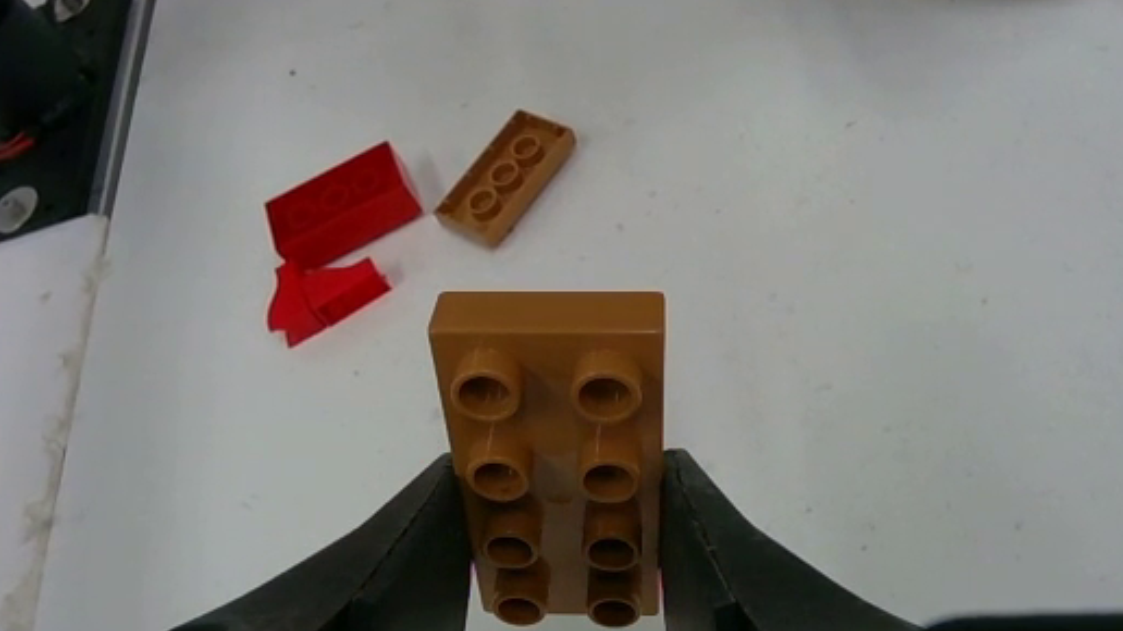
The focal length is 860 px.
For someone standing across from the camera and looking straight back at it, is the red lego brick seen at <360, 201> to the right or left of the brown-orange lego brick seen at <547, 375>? right
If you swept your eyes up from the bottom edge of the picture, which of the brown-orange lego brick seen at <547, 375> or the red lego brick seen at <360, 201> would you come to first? the brown-orange lego brick
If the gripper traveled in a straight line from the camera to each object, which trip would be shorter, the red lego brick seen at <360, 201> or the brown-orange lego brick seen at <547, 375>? the brown-orange lego brick
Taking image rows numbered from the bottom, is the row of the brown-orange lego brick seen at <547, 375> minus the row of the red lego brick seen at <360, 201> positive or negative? negative
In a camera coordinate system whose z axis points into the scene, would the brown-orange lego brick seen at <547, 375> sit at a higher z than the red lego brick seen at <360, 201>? no
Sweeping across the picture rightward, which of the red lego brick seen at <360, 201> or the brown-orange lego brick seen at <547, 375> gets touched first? the red lego brick
